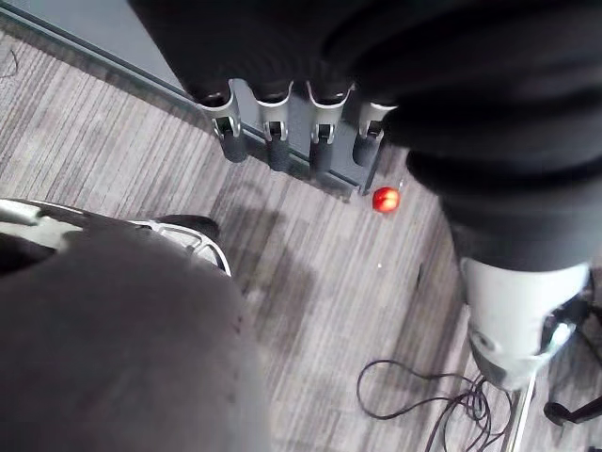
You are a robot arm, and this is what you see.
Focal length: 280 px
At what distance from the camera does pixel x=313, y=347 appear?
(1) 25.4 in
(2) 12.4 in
1
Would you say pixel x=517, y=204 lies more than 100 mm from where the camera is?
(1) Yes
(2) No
2
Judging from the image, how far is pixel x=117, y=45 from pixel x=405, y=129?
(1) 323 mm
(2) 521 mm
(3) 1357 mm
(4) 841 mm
2
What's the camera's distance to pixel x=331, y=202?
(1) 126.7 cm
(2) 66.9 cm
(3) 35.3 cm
2
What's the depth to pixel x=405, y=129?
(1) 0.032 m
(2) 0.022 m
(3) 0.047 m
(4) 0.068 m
4
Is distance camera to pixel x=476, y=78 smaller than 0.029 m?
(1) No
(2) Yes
1
